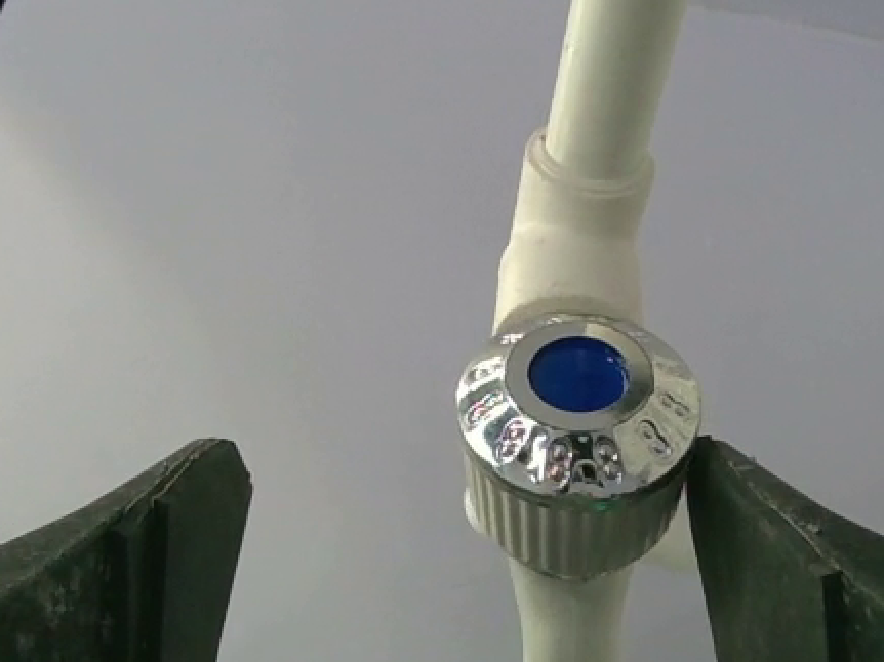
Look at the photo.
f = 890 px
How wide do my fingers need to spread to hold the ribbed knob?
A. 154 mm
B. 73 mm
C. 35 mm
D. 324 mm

C. 35 mm

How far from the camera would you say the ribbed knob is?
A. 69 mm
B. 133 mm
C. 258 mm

B. 133 mm

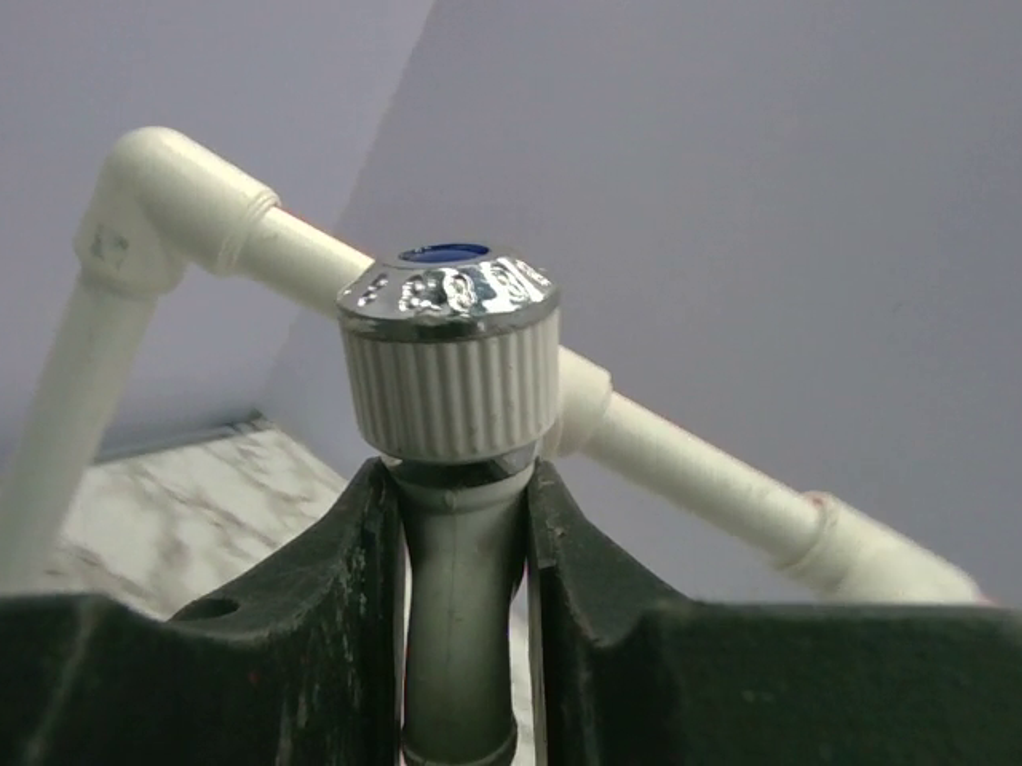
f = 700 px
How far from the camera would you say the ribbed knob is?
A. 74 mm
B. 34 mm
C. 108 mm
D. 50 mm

C. 108 mm

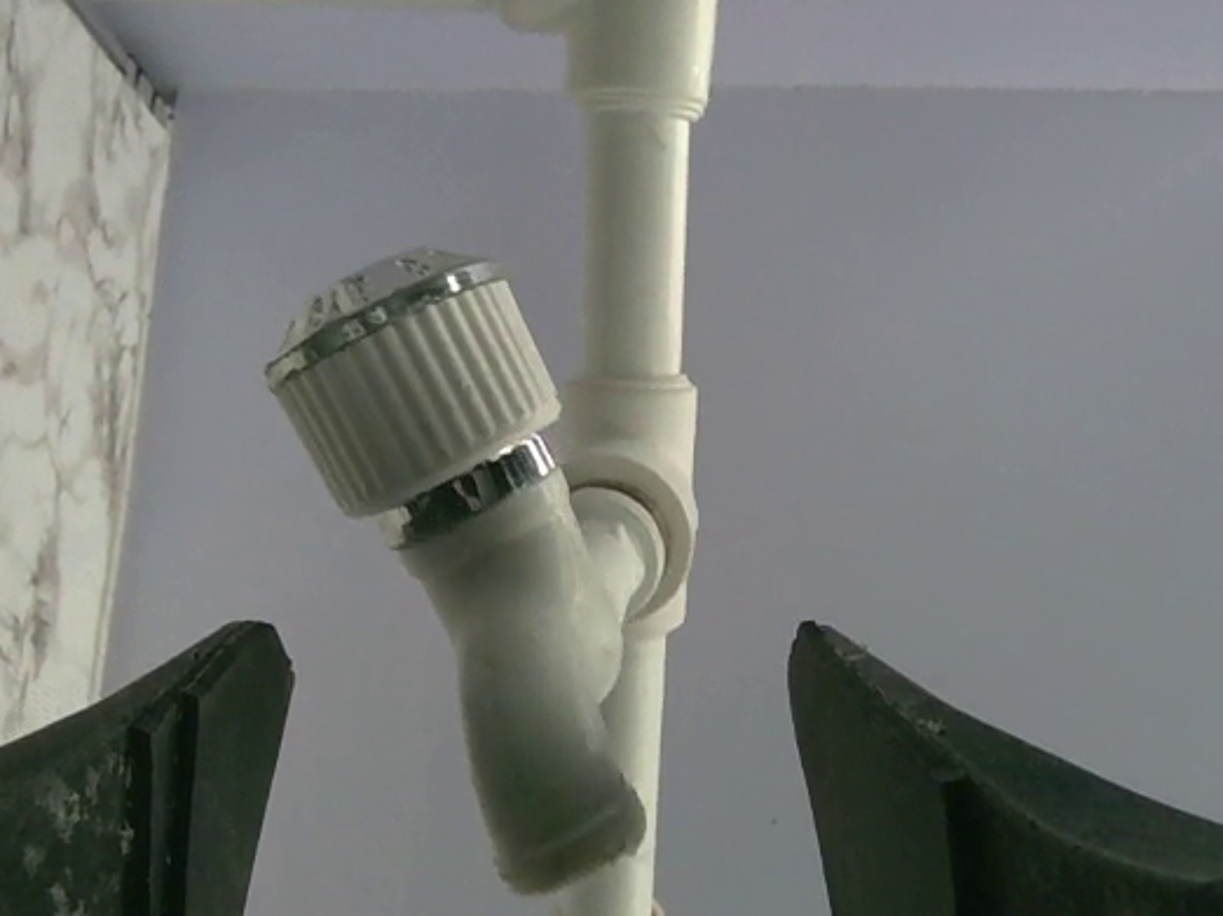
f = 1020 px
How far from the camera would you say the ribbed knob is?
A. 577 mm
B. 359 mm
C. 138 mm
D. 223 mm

C. 138 mm

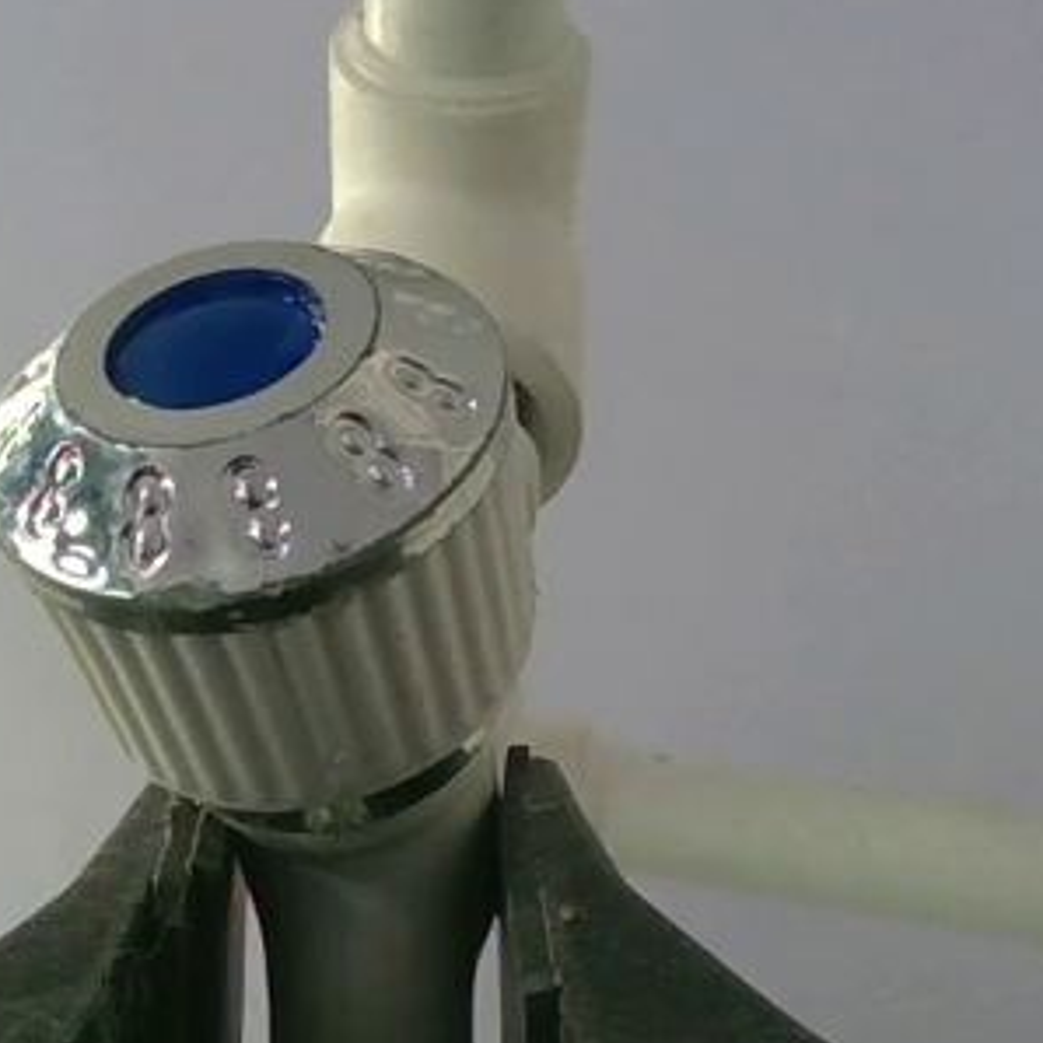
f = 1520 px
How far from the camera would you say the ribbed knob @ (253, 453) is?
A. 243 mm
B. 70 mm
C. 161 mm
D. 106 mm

D. 106 mm

